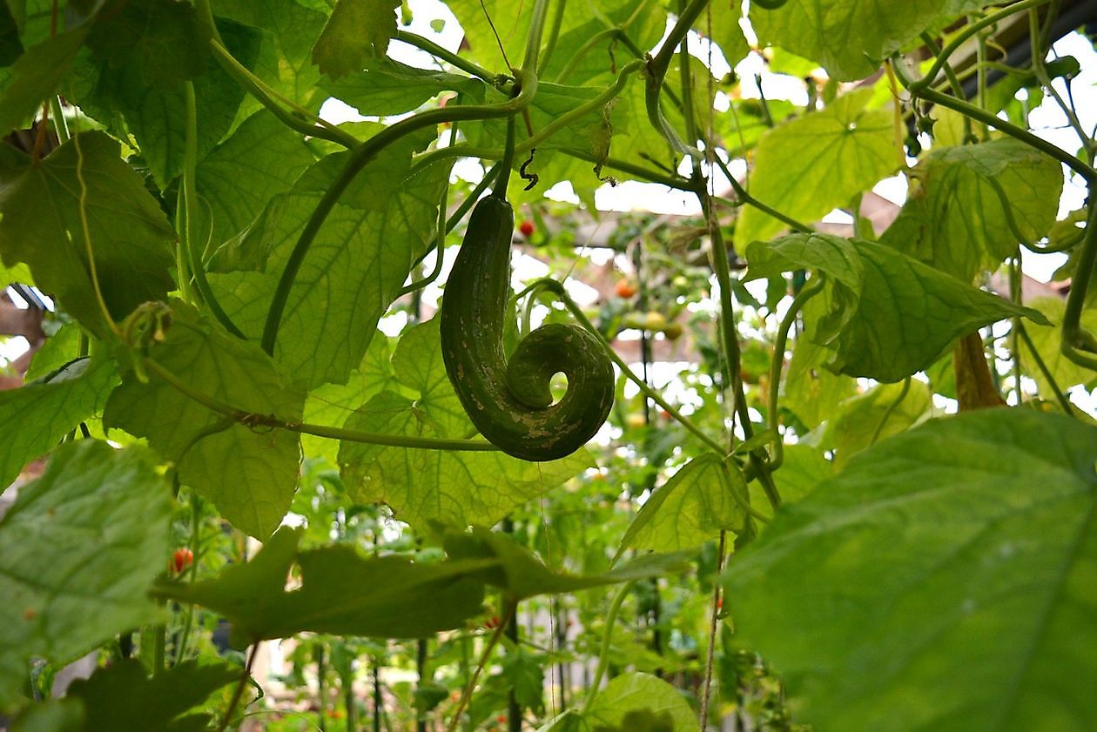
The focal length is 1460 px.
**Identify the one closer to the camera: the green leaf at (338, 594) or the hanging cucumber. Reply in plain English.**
Between the hanging cucumber and the green leaf at (338, 594), the nearer to the camera turns out to be the green leaf.

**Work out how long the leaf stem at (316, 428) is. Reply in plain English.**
The overall length of the leaf stem at (316, 428) works out to 0.178 m.

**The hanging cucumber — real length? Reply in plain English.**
Lengthwise, the hanging cucumber comes in at around 0.168 m.

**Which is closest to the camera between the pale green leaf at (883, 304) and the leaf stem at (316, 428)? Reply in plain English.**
Of the pale green leaf at (883, 304) and the leaf stem at (316, 428), nearest the camera position is the leaf stem.

